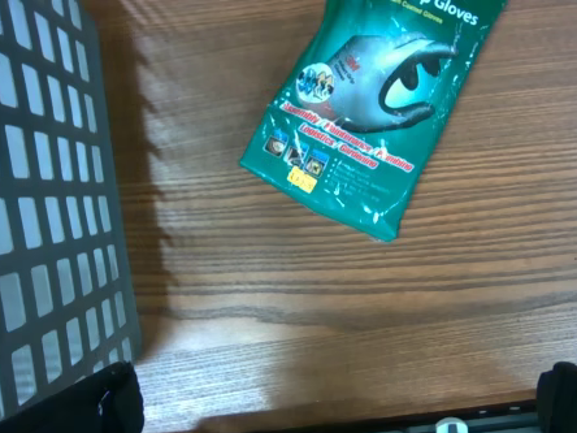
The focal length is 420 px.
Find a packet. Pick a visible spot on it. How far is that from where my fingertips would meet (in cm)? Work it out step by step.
Where the fingertips would meet: at (340, 384), depth ≈ 9.5 cm
Packet: at (348, 131), depth ≈ 33.5 cm
Forward = object depth - fingertip depth = 33.5 - 9.5 = 24.0 cm
Right of the fingertips ≈ 0.4 cm
Down from the fingertips ≈ -11.6 cm
Distance = √(forward² + right² + down²) = √(24.0² + 0.4² + (-11.6)²) = 26.7 cm
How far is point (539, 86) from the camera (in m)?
0.35
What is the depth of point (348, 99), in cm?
33.1
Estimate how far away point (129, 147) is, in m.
0.35
